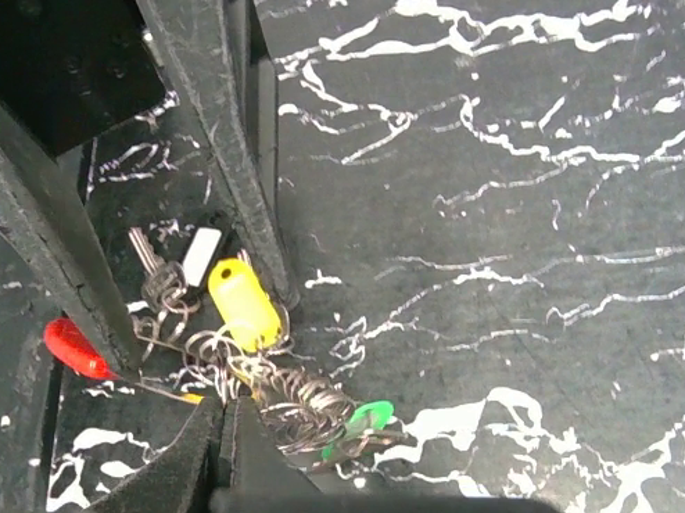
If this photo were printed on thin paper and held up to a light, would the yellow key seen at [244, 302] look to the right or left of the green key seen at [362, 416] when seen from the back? right
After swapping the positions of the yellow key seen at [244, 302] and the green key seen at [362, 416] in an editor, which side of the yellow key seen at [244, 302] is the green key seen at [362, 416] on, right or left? left
